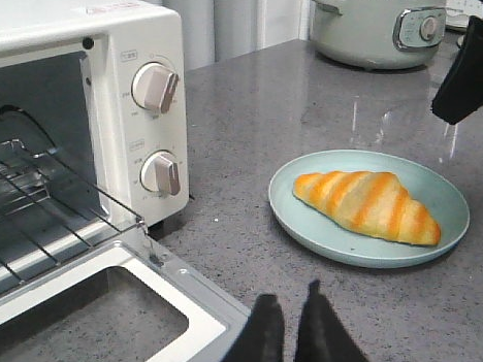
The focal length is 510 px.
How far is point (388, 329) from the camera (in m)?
0.392
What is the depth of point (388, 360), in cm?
36.6
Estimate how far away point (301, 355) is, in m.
0.103
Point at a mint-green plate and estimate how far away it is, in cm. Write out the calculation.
Position in the image: (312, 228)
Opposite edges: (269, 193), (467, 226)
Span in pixels = √((467 - 269)² + (226 - 193)²) = 201 px
True span ≈ 19.3 cm
Distance from the camera = focal length · true span / span in pixels = 510 · 19.3 / 201 = 49.0 cm
